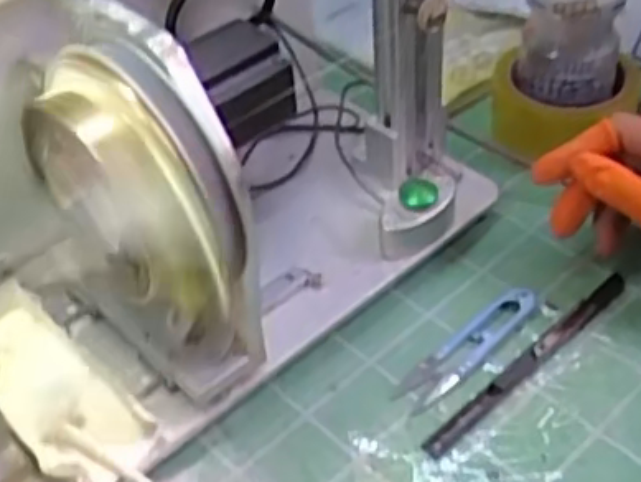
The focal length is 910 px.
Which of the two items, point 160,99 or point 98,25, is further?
point 98,25

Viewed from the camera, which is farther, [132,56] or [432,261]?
[432,261]

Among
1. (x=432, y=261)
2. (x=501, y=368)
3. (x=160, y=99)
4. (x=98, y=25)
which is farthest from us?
(x=432, y=261)

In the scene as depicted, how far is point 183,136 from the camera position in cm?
35.2

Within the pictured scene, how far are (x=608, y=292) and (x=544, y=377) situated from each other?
73mm

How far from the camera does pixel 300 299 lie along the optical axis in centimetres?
51.8

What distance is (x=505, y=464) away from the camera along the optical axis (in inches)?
17.90

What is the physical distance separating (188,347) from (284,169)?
0.574ft

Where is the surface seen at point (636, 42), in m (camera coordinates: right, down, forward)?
(0.239, -0.150, 0.685)

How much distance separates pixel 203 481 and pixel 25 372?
0.115 metres

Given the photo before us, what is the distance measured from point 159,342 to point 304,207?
0.147 metres

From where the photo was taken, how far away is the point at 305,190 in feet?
1.948

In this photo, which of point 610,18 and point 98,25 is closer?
point 98,25

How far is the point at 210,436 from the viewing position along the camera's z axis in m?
0.477

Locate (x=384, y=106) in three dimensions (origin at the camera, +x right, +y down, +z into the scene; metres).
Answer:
(0.039, -0.082, 0.558)

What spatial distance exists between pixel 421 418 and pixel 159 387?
138 millimetres

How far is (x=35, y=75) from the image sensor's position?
0.491 m

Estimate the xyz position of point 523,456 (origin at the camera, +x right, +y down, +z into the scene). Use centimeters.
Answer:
(10.2, 10.8, 45.8)

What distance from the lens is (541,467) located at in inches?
17.83

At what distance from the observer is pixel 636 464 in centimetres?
45.1

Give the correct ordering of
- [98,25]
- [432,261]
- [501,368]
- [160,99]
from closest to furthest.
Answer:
[160,99], [98,25], [501,368], [432,261]

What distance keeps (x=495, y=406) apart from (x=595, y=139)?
0.158 meters

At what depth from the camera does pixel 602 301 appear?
523 millimetres
